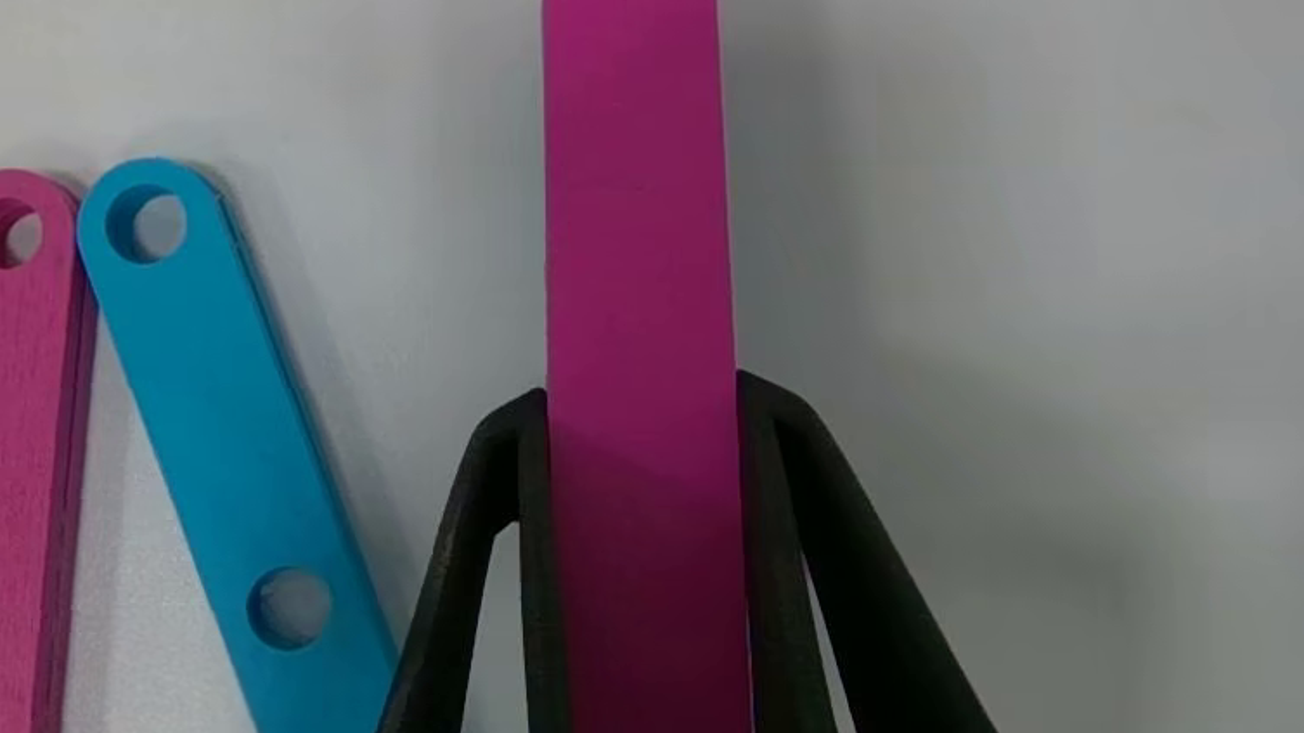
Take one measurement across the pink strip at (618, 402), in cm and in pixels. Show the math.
Actual size ≈ 2.0 cm
Opposite edges: (547, 407), (736, 396)
Size in the image = √((736 − 547)² + (407 − 396)²) = 189 px
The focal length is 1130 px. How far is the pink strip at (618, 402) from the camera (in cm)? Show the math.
Distance = focal length × actual size ÷ size in the image = 1130 × 2.0 ÷ 189 = 12.0 cm
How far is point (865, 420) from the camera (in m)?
0.140
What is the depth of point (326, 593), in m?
0.140
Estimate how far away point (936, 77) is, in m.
0.144
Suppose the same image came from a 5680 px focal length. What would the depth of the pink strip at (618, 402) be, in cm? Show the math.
Distance = focal length × actual size ÷ size in the image = 5680 × 2.0 ÷ 189 = 60.1 cm
